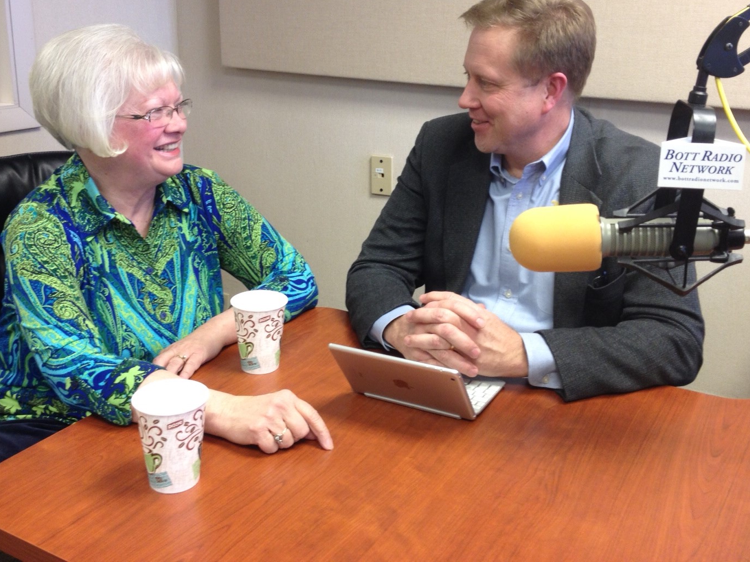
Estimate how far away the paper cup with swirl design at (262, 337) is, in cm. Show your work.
Opposite edges: (259, 289), (259, 374)
Real size ≈ 13.8 cm
Size in the image = 374 - 289 = 85 px
Focal length ≈ 770 px
Depth = focal length × real size / size in the image = 770 × 13.8 / 85 = 125.0 cm
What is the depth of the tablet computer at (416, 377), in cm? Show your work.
Opposite edges: (328, 347), (503, 386)
Real size ≈ 26.1 cm
Size in the image = √((503 - 328)² + (386 - 347)²) = 179 px
Depth = focal length × real size / size in the image = 770 × 26.1 / 179 = 112.3 cm
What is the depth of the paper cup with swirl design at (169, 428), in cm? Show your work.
Opposite edges: (174, 378), (160, 493)
Real size ≈ 14.1 cm
Size in the image = √((174 - 160)² + (493 - 378)²) = 116 px
Depth = focal length × real size / size in the image = 770 × 14.1 / 116 = 93.6 cm
